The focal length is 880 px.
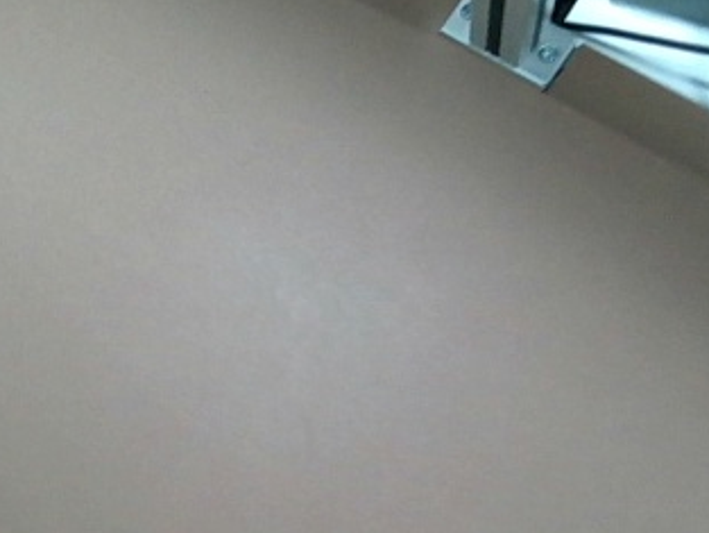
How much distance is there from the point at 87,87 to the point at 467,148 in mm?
270

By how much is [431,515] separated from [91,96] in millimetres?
370

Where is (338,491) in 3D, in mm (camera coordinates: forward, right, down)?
(531, -10, 138)

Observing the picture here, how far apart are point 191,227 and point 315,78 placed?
13.2cm

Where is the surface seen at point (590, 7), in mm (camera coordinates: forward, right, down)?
(597, 151, -165)

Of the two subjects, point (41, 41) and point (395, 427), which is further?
point (41, 41)

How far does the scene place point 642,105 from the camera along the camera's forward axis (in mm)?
579

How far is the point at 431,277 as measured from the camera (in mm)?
562

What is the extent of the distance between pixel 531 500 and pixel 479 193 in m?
0.194

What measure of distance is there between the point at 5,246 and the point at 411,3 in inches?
12.70

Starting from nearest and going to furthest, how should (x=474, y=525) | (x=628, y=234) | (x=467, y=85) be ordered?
(x=474, y=525), (x=628, y=234), (x=467, y=85)

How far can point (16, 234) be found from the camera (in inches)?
23.52

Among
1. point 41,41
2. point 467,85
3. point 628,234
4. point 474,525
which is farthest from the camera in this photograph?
point 41,41

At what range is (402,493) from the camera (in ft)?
1.729

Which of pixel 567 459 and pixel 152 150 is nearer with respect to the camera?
pixel 567 459

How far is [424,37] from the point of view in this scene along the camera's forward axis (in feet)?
1.993

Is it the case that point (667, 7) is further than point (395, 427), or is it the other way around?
point (667, 7)

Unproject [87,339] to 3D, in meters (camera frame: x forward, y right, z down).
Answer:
(0.572, -0.178, 0.048)

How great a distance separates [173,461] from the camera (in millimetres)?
545

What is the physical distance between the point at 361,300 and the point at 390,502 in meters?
0.128

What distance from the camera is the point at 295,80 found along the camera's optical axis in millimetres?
609

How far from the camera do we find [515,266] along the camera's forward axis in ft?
1.833

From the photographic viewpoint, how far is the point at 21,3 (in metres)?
0.648
